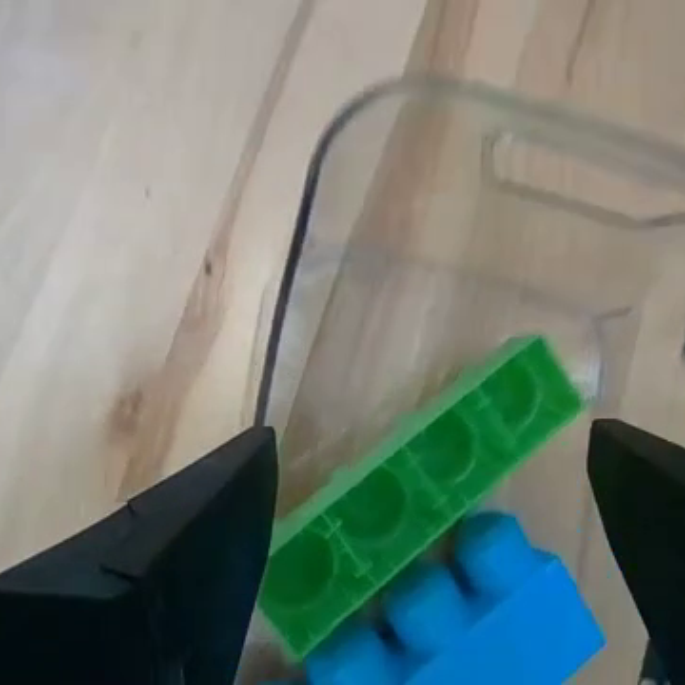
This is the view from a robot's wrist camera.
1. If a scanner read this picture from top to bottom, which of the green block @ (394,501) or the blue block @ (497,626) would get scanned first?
the green block
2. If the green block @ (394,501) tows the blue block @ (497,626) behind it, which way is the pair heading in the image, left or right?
left
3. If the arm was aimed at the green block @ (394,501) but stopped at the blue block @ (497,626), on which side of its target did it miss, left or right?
right
